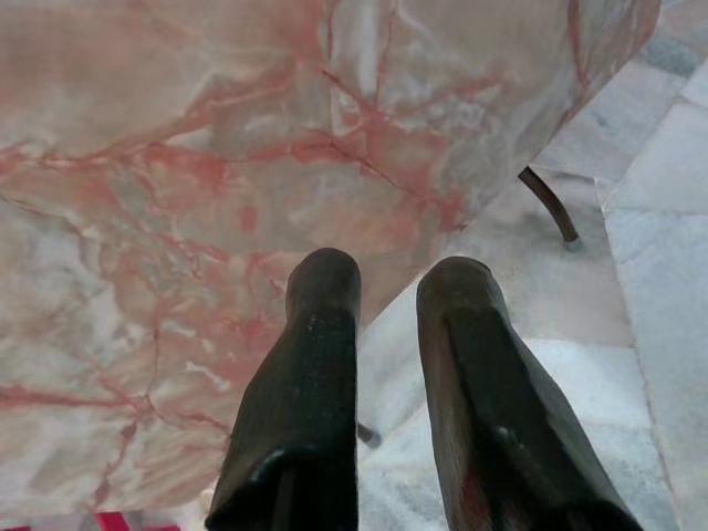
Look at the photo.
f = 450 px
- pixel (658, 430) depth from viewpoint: 618 millimeters
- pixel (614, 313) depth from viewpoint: 696 millimeters
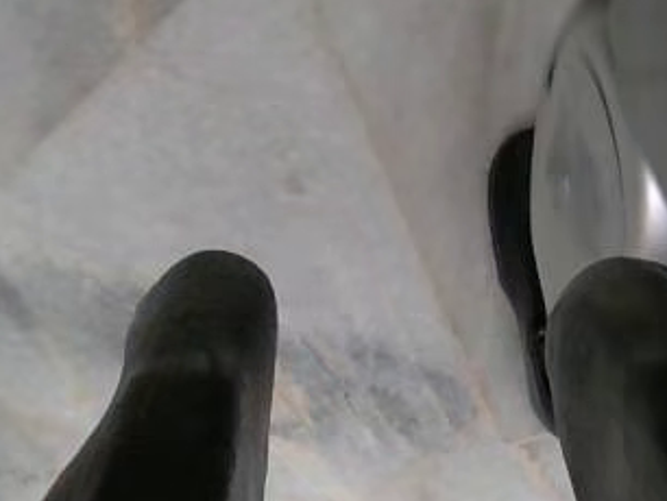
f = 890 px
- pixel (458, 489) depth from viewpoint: 588 millimeters
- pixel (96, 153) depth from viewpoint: 583 millimeters
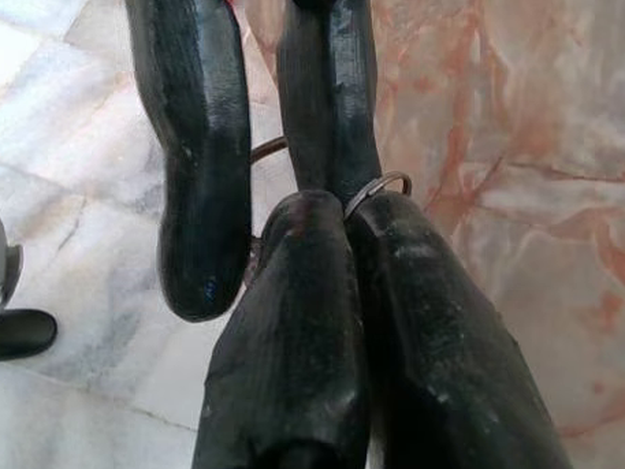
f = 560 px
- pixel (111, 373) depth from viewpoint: 822 millimeters
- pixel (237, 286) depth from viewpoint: 106 millimeters
